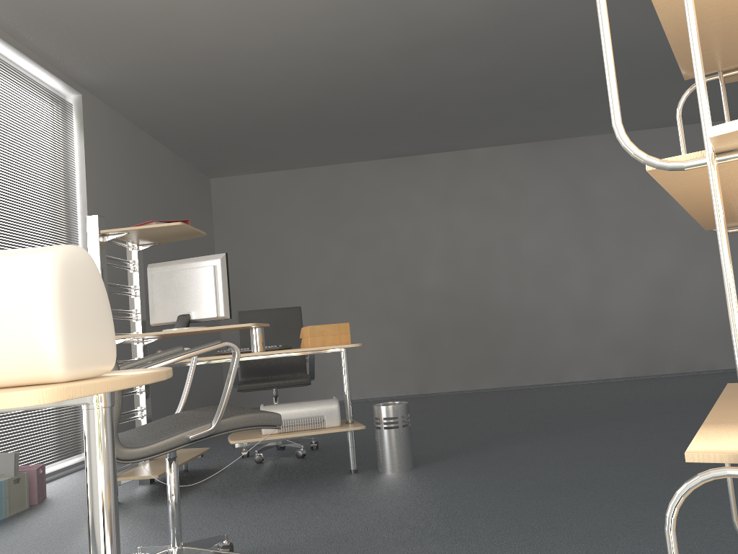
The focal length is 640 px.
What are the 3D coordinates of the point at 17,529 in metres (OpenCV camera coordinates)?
(-1.68, 1.20, 3.05)

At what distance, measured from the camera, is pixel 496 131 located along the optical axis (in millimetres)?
7372

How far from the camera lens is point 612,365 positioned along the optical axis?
25.0 feet

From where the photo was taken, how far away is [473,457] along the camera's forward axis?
378cm

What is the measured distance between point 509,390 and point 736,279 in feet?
9.82

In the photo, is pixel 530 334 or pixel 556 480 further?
pixel 530 334

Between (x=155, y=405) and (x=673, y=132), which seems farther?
(x=673, y=132)

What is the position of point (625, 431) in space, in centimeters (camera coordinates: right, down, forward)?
(168, 101, 419)

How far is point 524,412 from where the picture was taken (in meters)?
5.56

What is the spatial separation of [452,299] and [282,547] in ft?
18.5

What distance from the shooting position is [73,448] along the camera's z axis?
472 centimetres

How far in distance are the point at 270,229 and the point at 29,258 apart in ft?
24.7

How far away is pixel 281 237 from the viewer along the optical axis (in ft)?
26.6

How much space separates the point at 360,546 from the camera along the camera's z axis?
234cm

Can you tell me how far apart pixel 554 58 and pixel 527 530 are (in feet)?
14.2

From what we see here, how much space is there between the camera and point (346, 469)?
3.78 meters

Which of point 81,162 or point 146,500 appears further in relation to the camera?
point 81,162

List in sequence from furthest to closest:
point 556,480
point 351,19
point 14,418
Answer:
point 351,19, point 14,418, point 556,480

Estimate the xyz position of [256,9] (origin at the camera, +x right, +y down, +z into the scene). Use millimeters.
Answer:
(-745, -1781, 4250)

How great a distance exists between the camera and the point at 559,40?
513cm

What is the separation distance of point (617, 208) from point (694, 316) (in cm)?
155

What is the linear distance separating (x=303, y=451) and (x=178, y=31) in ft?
9.90

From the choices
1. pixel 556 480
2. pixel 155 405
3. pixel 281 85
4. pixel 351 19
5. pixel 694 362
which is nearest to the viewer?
pixel 556 480
